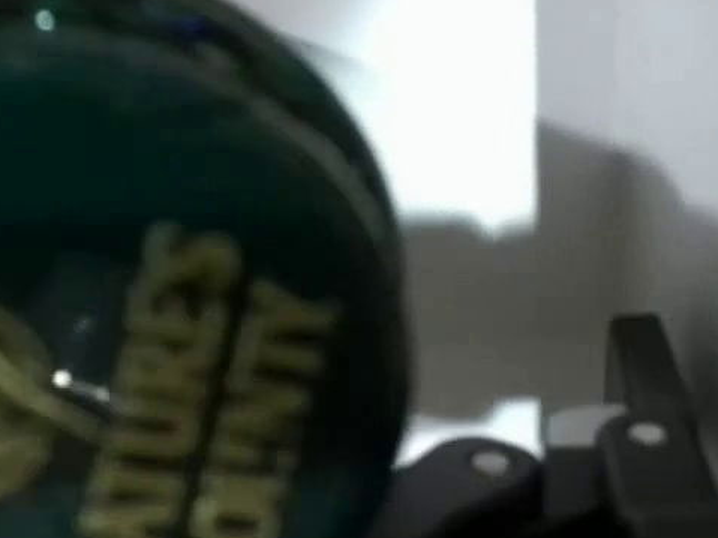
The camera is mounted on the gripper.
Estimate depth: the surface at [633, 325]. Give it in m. Its depth is about 0.157 m.
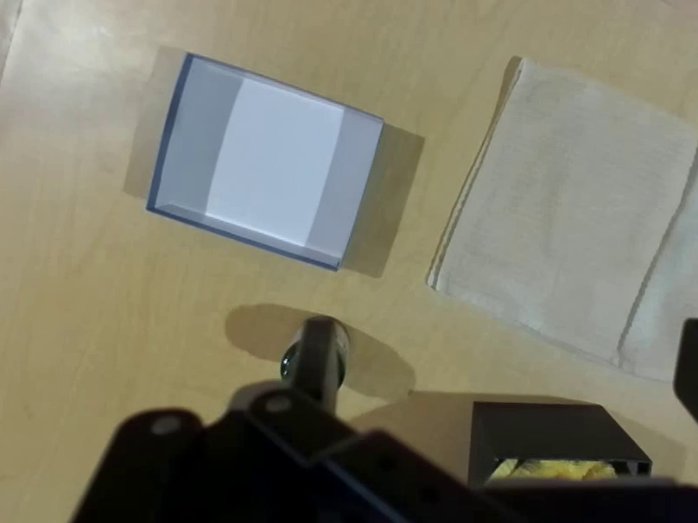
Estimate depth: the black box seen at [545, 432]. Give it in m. Its depth is about 0.506 m.
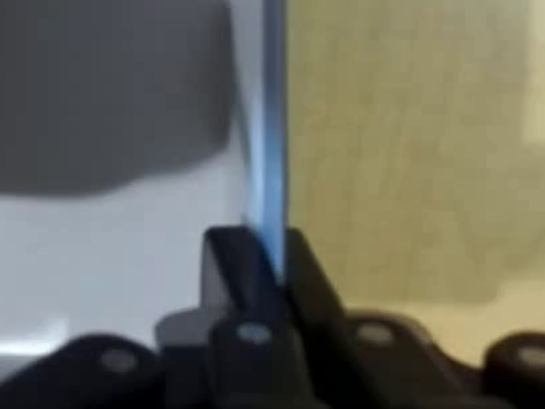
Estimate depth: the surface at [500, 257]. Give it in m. Its depth is about 0.269 m.
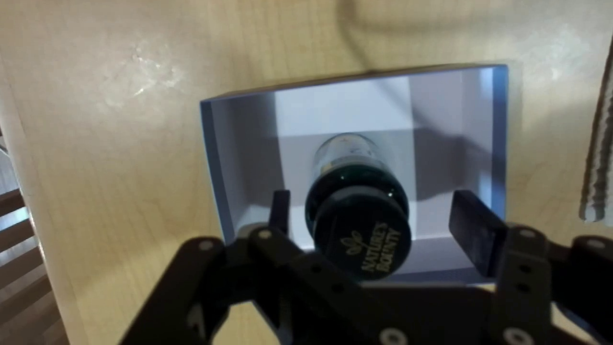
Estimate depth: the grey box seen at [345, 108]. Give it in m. Its depth is about 0.231 m.
